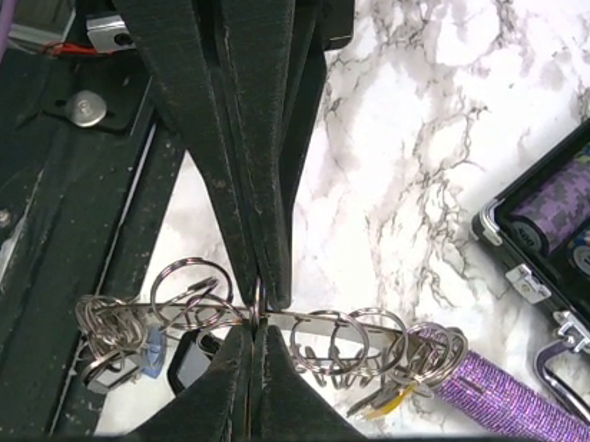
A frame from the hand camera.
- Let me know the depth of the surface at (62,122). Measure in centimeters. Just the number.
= 42
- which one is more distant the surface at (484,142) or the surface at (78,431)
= surface at (484,142)
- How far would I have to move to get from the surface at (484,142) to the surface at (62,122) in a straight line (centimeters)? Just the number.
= 33
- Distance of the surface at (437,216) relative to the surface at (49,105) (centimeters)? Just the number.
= 30
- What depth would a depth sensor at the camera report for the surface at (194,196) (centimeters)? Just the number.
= 41
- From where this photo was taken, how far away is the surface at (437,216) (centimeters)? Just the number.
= 43
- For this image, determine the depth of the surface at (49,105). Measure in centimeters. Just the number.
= 42
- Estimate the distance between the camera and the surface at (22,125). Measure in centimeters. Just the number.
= 42
